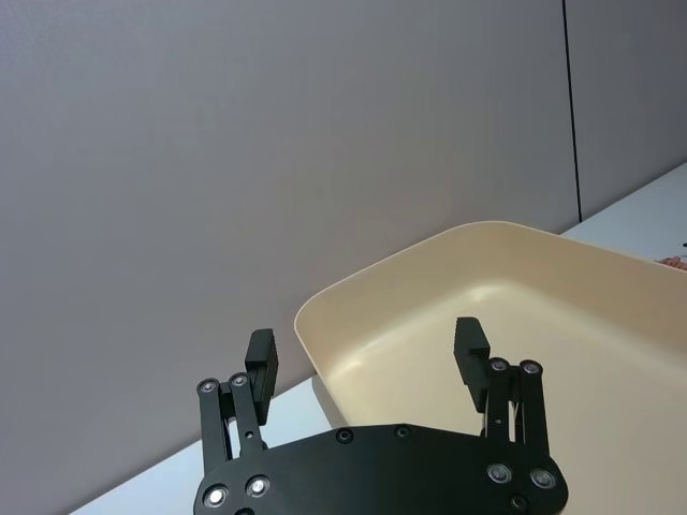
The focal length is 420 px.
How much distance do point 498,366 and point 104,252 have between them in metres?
0.289

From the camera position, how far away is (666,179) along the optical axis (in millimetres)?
594

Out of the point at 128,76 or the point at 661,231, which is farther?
the point at 661,231

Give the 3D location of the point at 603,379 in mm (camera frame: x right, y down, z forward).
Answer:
(198, 98, 321)

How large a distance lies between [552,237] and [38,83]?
16.22 inches

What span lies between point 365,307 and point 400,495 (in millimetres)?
321

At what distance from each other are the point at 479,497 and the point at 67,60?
13.12 inches

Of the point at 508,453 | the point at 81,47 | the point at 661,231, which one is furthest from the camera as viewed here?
the point at 661,231

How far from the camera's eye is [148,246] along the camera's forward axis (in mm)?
328

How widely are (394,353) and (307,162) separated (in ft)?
0.653

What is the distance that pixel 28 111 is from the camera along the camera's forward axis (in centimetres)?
27.3

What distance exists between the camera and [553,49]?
458mm

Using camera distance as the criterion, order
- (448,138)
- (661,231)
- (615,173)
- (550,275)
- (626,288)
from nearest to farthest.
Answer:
(626,288) → (550,275) → (448,138) → (661,231) → (615,173)

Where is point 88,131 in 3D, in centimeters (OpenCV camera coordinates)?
(-17.8, -8.3, 29.1)

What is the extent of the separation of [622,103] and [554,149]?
12.5 cm

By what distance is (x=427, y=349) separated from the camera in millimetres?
406

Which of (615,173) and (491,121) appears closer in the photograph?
(491,121)

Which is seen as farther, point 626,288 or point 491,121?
point 491,121

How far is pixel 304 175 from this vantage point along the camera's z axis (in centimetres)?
37.0

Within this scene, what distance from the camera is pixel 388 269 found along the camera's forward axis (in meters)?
0.429

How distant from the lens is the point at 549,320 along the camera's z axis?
393 mm

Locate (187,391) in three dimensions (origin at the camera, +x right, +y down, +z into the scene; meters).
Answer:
(-0.140, 0.124, 0.373)

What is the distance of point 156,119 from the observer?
307 mm
